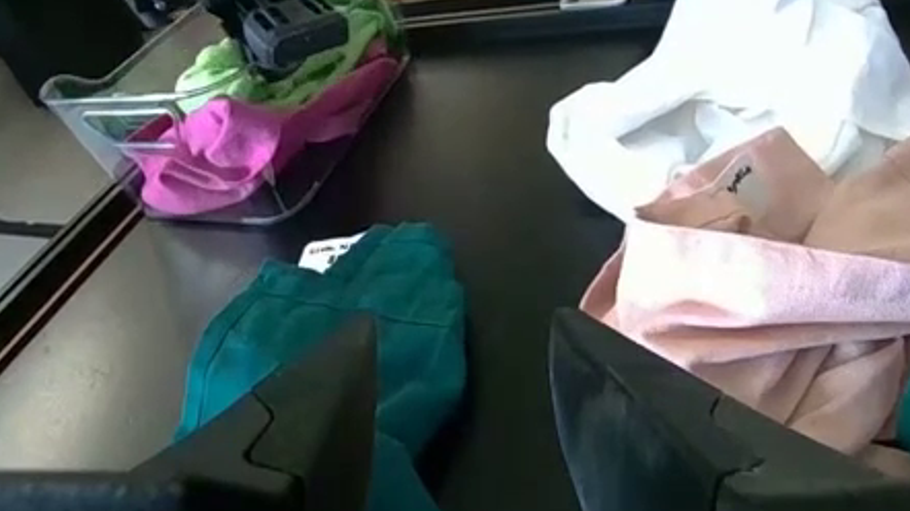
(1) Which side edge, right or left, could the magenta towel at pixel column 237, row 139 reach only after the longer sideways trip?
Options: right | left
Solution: right
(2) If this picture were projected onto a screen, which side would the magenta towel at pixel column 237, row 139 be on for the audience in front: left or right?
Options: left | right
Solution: left
